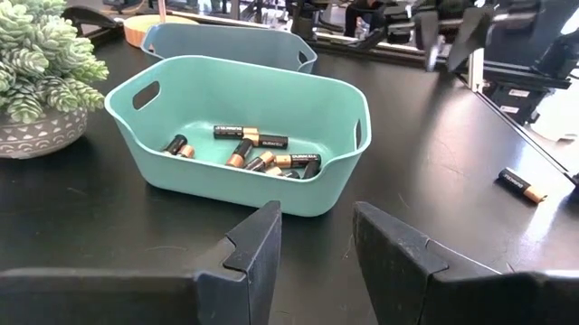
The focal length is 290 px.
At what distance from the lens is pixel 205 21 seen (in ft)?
2.518

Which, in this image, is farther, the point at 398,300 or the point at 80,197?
the point at 80,197

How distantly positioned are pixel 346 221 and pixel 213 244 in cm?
12.1

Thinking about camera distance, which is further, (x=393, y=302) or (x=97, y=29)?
(x=97, y=29)

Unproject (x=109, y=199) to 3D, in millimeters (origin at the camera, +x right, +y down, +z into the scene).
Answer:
(-177, 33, 282)

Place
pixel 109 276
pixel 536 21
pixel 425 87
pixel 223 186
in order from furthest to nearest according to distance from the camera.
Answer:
pixel 425 87, pixel 536 21, pixel 223 186, pixel 109 276

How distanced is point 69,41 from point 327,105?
10.07 inches

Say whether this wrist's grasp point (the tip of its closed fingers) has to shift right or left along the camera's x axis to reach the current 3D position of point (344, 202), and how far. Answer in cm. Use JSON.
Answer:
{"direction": "right", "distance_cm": 4.1}

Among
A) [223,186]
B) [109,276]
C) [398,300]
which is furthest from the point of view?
[223,186]

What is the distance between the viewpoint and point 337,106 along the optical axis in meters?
0.312

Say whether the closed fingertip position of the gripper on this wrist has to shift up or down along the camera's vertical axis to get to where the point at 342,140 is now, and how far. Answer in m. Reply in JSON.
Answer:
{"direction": "up", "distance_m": 0.047}

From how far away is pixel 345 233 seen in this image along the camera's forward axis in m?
0.267

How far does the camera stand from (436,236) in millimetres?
268

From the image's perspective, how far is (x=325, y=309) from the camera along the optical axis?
0.214 meters

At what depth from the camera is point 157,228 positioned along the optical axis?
0.855 feet

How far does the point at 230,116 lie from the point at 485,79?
1.833 ft

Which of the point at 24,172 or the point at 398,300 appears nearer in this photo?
the point at 398,300

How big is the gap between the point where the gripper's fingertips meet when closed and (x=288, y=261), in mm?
148

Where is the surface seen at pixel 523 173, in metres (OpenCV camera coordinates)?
(0.286, 0.009, 0.359)

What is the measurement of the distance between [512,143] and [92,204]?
20.89 inches

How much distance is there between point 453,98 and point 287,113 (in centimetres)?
35.2

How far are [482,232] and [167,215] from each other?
0.298m

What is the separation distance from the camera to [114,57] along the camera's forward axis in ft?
1.877

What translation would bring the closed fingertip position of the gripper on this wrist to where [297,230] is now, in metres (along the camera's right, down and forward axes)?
(-0.006, 0.039, 0.155)

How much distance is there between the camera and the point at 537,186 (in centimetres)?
34.2

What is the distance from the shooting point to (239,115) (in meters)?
0.369

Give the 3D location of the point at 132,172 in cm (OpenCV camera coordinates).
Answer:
(-17.1, 0.7, 31.2)
